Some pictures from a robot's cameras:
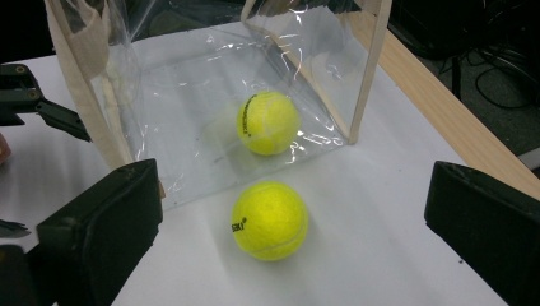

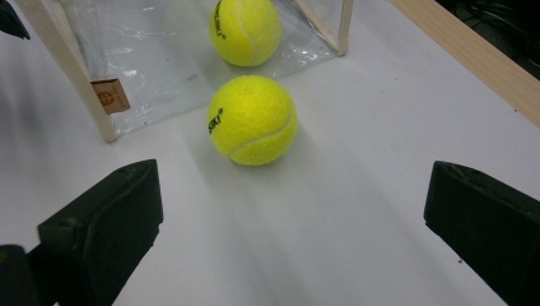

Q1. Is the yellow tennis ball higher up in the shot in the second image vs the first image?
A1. Yes

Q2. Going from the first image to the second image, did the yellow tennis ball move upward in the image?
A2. Yes

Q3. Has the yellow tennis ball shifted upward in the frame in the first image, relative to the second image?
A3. No

